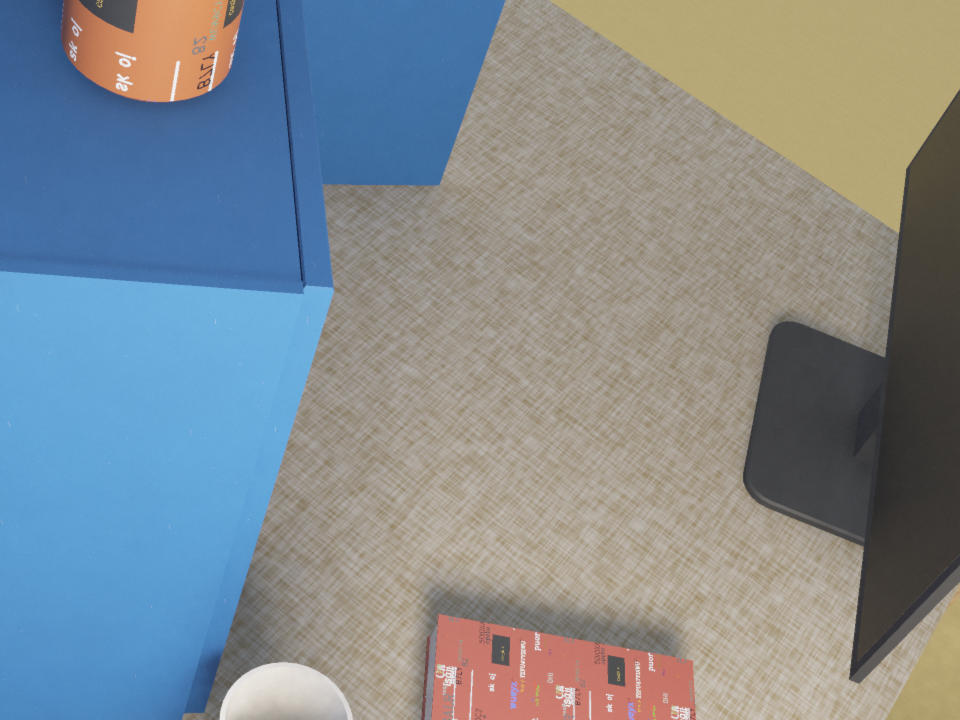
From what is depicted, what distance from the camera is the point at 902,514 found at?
3.613 ft

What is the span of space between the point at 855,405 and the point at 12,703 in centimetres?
76.2

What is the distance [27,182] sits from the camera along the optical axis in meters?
0.682

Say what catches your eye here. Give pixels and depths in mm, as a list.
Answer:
- monitor [905,415]: 1183 mm

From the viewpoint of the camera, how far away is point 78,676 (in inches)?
36.79

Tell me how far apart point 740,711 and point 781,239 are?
52.8cm

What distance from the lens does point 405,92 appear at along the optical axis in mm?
1288

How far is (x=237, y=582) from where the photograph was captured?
883 mm

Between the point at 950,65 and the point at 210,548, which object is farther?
the point at 950,65

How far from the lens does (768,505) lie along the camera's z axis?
4.118 ft

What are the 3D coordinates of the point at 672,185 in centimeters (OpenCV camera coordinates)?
(18.8, -17.0, 148.9)

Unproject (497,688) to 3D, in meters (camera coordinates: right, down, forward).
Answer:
(0.012, 0.226, 1.047)

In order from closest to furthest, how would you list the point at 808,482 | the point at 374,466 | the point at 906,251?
the point at 374,466 < the point at 808,482 < the point at 906,251

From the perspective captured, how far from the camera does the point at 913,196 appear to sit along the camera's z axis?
55.59 inches

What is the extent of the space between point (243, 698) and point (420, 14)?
0.576 m

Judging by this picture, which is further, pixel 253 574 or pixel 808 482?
pixel 808 482

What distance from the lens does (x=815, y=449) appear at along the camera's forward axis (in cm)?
130.4

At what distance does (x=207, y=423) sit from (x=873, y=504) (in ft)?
2.020
